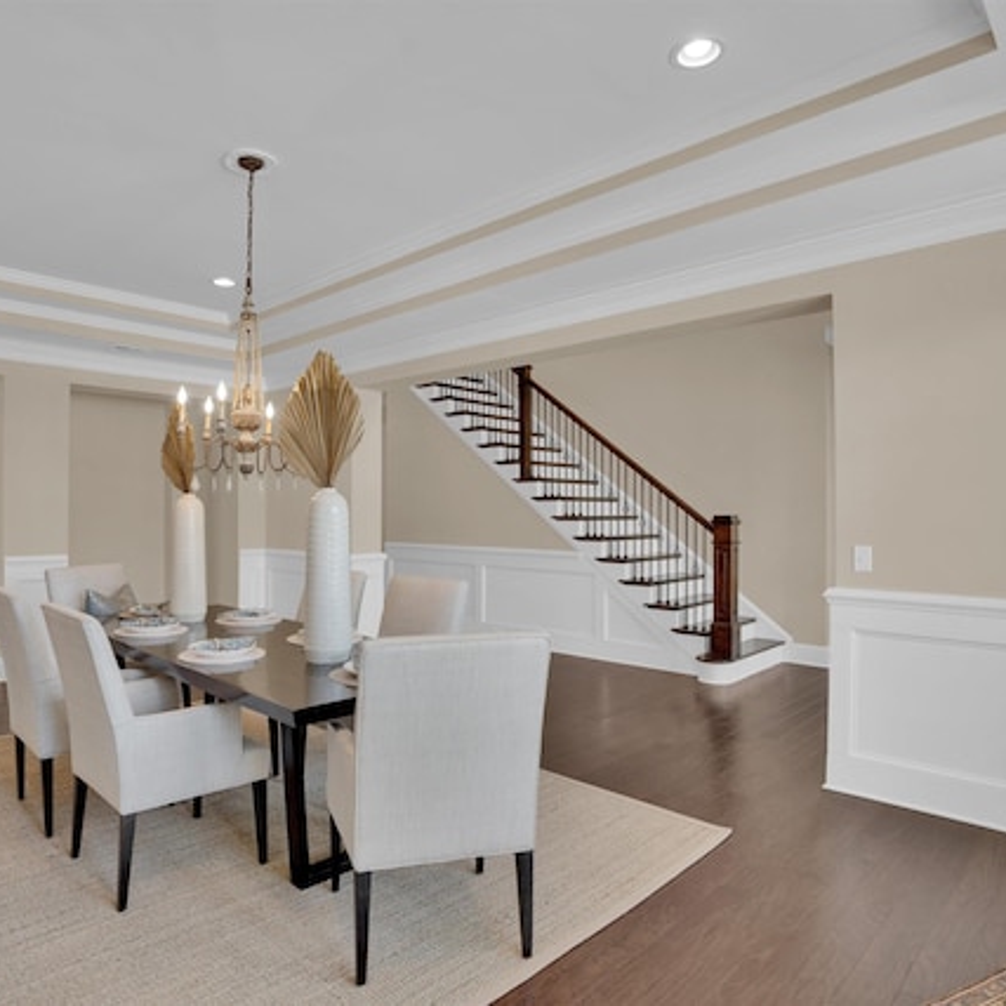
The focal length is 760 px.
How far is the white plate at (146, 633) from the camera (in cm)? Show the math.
Opposite edges: (113, 633), (186, 633)
Actual size ≈ 31.0 cm
Size in pixels = 186 - 113 = 73 px
Depth = focal length * actual size / size in pixels = 760 * 31.0 / 73 = 322.7 cm
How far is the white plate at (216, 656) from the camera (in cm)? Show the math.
Opposite edges: (177, 654), (265, 654)
Actual size ≈ 32.3 cm
Size in pixels = 265 - 177 = 88 px
Depth = focal length * actual size / size in pixels = 760 * 32.3 / 88 = 279.0 cm
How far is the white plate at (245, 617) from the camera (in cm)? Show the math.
Opposite edges: (216, 617), (281, 620)
Actual size ≈ 31.2 cm
Size in pixels = sqrt((281 - 216)^2 + (620 - 617)^2) = 65 px
Depth = focal length * actual size / size in pixels = 760 * 31.2 / 65 = 364.8 cm
